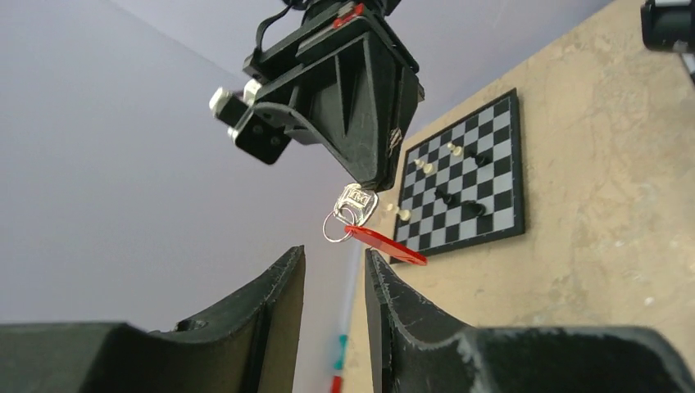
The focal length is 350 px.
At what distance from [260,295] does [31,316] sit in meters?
0.716

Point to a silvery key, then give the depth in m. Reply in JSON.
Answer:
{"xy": [358, 202], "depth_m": 0.167}

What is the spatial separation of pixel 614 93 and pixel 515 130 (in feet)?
0.502

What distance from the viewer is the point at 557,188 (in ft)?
1.792

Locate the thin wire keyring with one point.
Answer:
(334, 227)

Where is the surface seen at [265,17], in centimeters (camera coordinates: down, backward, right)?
(-41.6, -79.9, -20.1)

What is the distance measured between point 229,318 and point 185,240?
2.440 feet

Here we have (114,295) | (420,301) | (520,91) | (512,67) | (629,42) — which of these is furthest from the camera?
(512,67)

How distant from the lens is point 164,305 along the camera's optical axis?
679 millimetres

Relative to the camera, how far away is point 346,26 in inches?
7.17

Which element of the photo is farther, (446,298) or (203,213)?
(203,213)

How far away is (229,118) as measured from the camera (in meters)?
0.273

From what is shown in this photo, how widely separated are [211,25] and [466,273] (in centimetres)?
80.8

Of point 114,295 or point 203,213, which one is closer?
point 114,295

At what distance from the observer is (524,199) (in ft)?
1.924

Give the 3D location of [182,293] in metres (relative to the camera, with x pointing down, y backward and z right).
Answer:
(0.189, -0.703, -0.343)

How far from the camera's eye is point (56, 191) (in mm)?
653

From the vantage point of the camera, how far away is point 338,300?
2.908ft

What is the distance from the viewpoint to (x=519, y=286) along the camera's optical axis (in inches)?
20.75

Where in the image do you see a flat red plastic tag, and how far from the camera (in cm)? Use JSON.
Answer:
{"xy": [385, 244], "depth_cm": 17.1}
